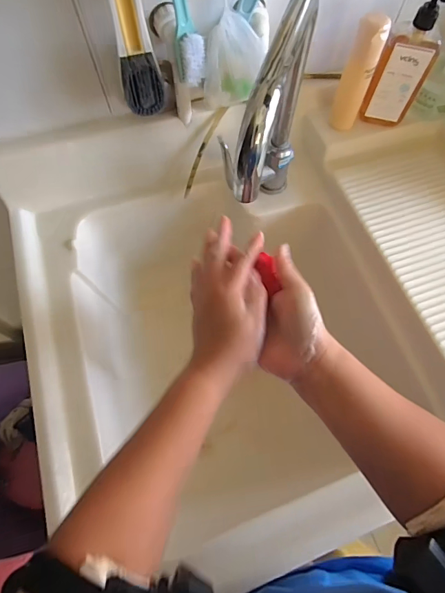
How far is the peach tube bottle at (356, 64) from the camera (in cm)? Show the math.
Endpoints: (380, 12), (336, 130)
True span ≈ 17.7 cm
Span in the image = sqrt((380 - 336)^2 + (130 - 12)^2) = 126 px
Focal length ≈ 380 px
Distance = focal length * true span / span in the image = 380 * 17.7 / 126 = 53.4 cm
